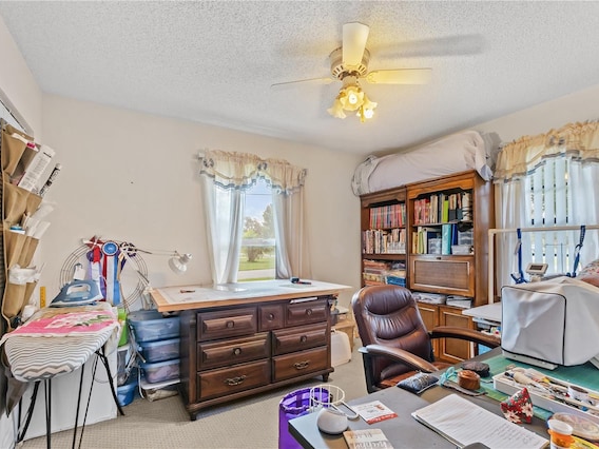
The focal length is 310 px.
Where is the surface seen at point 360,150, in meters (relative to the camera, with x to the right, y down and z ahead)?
(0.76, -0.94, 3.92)

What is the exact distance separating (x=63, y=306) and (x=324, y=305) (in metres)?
1.88

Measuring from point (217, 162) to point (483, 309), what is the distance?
2571 millimetres

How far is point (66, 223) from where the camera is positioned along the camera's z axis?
2456 mm

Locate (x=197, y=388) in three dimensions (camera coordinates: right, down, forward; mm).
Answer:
(-702, 1129, 2121)

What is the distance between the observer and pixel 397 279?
3559 millimetres

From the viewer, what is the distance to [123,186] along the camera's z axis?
268cm

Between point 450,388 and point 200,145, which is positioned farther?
point 200,145

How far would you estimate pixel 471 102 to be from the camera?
8.43ft

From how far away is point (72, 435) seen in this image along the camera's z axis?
6.41ft

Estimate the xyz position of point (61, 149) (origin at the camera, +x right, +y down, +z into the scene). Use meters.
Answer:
(-1.91, -0.60, 2.46)

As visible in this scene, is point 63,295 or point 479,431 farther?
point 63,295

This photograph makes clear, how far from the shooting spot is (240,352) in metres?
2.28

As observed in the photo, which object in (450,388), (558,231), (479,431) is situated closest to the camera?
(479,431)

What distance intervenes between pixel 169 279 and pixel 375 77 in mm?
2353

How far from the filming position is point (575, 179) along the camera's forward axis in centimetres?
243

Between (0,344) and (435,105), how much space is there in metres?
3.23

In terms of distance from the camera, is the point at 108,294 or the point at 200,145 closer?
the point at 108,294

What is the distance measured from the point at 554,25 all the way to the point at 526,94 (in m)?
0.91

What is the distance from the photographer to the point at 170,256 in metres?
2.83

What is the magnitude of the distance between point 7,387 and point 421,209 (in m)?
3.46

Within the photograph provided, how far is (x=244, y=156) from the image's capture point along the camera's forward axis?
10.4 ft

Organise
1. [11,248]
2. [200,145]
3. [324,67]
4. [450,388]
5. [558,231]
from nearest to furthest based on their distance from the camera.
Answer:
1. [450,388]
2. [11,248]
3. [324,67]
4. [558,231]
5. [200,145]
